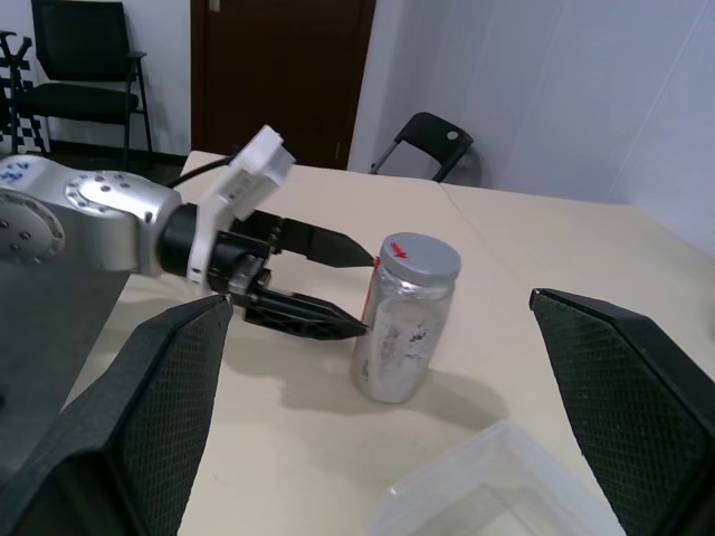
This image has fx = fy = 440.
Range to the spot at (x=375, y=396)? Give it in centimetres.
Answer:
Somewhere near 29.7 centimetres.
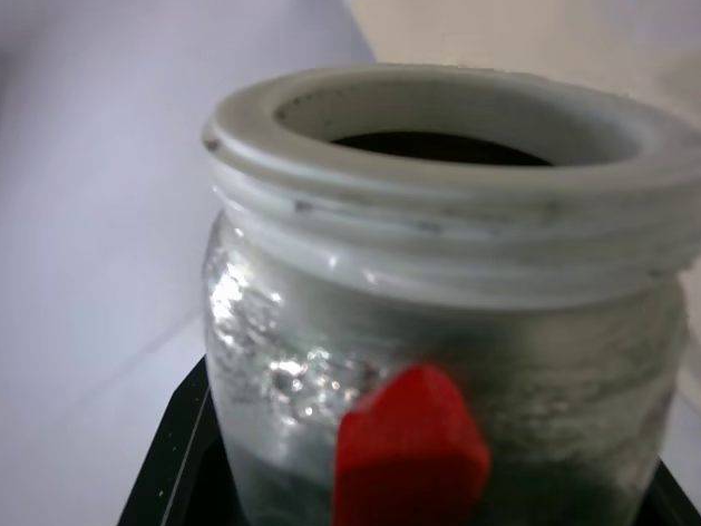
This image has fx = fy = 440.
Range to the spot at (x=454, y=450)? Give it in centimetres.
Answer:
Somewhere near 5.4 centimetres.
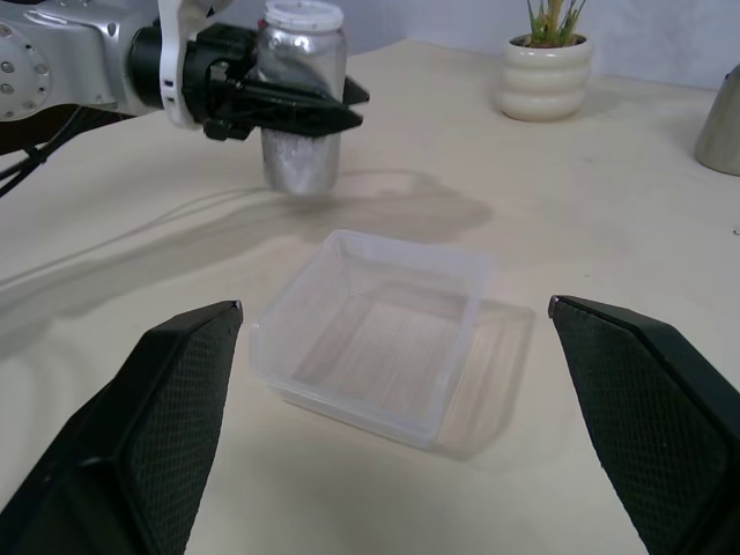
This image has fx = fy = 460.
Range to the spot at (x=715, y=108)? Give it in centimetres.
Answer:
Somewhere near 41.5 centimetres.
